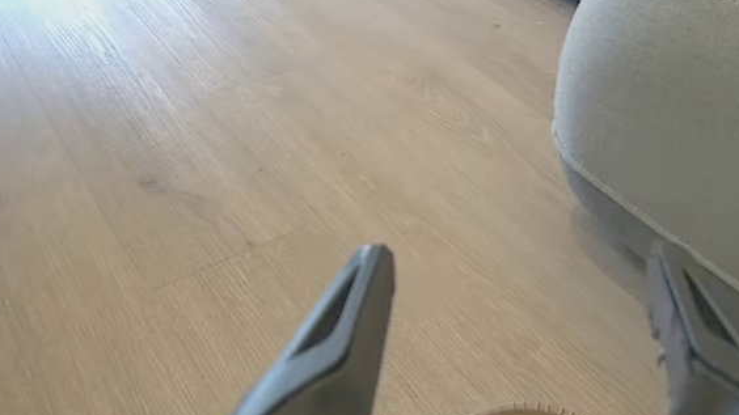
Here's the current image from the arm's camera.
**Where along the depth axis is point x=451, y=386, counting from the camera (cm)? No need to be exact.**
About 58 cm.

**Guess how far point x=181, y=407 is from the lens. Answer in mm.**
It's roughly 610 mm from the lens.

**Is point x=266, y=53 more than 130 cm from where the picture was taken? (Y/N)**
N

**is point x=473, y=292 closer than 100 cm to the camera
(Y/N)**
Y

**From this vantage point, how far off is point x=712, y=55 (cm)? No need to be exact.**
44 cm from the camera.

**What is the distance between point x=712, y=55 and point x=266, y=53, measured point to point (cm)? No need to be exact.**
Around 72 cm.

